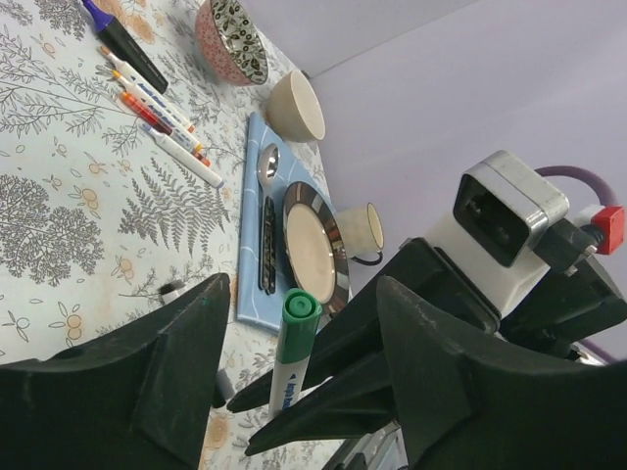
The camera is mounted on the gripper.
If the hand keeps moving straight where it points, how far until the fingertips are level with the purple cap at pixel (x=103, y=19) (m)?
Looks like 0.277 m.

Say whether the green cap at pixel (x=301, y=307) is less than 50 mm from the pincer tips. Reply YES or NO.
YES.

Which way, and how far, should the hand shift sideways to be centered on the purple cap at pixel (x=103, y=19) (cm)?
For the purple cap at pixel (x=103, y=19): 17.8 cm to the left.

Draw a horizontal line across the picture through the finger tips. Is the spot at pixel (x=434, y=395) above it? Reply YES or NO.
NO.

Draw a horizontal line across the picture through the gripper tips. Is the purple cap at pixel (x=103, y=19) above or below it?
In the picture, the purple cap at pixel (x=103, y=19) is above the gripper tips.

